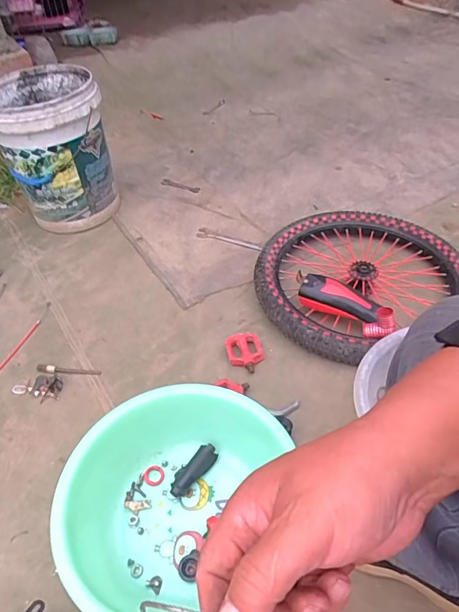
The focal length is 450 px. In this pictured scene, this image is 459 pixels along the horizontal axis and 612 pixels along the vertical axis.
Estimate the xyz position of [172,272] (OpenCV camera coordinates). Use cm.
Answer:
(-14.7, -8.6, 115.3)

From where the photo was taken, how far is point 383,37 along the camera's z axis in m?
2.157

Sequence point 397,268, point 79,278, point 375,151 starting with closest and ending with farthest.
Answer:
point 397,268, point 79,278, point 375,151

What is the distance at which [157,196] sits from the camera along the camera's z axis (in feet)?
4.706

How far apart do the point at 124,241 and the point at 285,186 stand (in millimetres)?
538

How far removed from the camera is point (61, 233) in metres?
1.298

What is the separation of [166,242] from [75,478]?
720 mm

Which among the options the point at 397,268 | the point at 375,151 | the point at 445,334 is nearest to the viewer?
the point at 445,334

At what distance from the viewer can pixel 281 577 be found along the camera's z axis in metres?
0.191

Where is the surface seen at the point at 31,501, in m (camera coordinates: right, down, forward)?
(-0.334, 0.330, 0.740)

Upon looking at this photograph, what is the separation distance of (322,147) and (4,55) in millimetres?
1208

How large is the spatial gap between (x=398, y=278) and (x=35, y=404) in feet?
2.721

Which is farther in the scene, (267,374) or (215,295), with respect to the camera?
(215,295)

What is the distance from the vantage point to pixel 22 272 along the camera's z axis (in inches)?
46.87

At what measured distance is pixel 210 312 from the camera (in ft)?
3.396

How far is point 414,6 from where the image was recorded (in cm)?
224.8

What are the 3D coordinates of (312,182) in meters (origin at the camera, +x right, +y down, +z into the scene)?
(0.264, -0.392, 1.431)

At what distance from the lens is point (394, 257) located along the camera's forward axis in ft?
3.536

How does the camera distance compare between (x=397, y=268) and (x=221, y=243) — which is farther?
(x=221, y=243)

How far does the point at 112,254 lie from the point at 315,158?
789 millimetres

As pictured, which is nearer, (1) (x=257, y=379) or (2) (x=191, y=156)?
(1) (x=257, y=379)

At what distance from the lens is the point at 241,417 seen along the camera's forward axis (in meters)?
0.735

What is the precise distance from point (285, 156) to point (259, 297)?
2.531 ft
